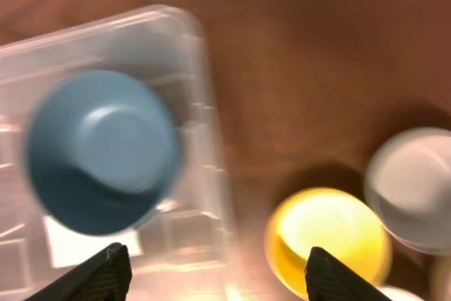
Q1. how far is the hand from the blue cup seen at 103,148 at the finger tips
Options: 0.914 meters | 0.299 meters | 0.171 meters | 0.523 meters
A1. 0.299 meters

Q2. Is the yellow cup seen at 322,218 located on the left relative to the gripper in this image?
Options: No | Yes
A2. No

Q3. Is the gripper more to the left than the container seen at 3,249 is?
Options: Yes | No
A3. No

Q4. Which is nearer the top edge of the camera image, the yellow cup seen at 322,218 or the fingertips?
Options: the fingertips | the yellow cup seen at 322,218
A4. the yellow cup seen at 322,218

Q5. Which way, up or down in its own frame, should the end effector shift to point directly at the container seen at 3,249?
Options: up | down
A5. down

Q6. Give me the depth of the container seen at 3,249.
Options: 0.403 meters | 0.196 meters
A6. 0.403 meters

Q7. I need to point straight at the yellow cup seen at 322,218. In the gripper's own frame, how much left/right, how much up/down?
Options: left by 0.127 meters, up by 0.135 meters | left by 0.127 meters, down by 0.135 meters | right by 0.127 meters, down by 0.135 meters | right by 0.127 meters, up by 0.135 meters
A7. right by 0.127 meters, down by 0.135 meters

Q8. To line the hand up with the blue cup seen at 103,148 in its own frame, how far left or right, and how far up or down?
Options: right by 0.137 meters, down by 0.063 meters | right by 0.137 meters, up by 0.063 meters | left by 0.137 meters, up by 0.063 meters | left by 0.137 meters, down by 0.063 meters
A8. left by 0.137 meters, down by 0.063 meters

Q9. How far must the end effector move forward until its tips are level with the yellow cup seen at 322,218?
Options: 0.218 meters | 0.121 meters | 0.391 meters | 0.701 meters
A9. 0.218 meters

